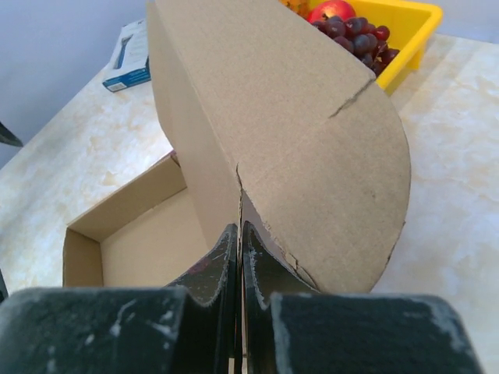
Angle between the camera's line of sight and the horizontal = 54°
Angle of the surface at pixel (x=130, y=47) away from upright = 90°
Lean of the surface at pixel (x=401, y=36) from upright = 16°
